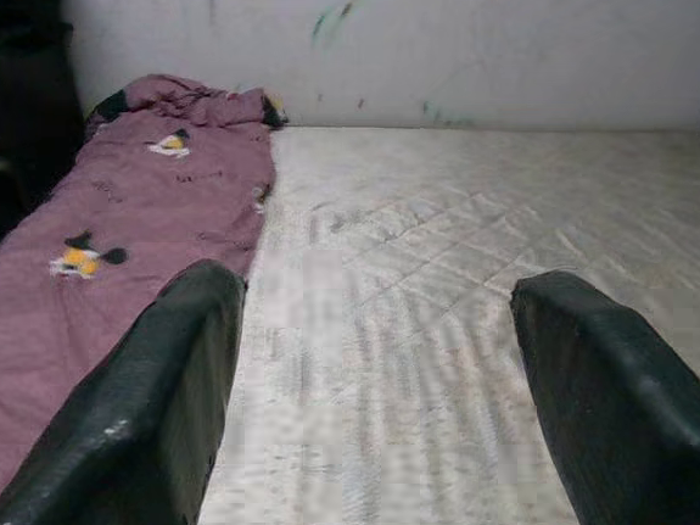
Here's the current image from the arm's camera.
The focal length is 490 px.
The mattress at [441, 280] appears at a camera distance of 79.7cm.
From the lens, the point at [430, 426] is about 55.7cm away.
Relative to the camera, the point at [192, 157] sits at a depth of 110.3cm.
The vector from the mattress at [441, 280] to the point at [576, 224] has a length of 36.2cm.
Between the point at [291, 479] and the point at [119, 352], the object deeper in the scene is the point at [291, 479].
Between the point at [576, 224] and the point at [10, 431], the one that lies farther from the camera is the point at [576, 224].
